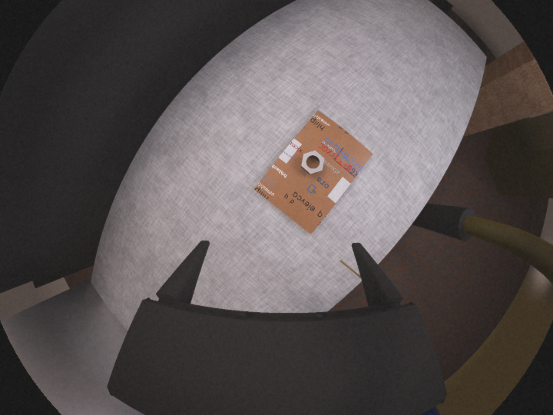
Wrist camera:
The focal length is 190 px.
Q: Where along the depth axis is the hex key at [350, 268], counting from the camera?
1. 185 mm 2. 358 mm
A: 2.
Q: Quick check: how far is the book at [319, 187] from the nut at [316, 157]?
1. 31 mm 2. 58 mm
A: 2.
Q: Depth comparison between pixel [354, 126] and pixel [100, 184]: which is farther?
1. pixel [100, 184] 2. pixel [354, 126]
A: 1.
